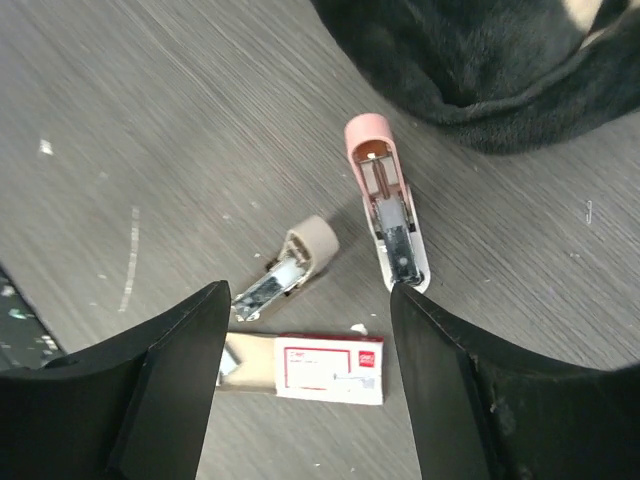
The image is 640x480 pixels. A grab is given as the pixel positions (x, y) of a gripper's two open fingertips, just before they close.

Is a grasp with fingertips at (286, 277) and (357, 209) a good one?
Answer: Yes

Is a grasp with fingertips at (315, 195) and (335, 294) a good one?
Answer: Yes

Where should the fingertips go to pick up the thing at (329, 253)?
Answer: [[317, 199], [327, 291]]

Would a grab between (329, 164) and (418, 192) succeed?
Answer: Yes

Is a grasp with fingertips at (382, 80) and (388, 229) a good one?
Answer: Yes

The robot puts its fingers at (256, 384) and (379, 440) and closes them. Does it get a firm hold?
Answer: No

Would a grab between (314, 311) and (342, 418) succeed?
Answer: Yes

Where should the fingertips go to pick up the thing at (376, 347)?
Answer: [[329, 317], [331, 412]]

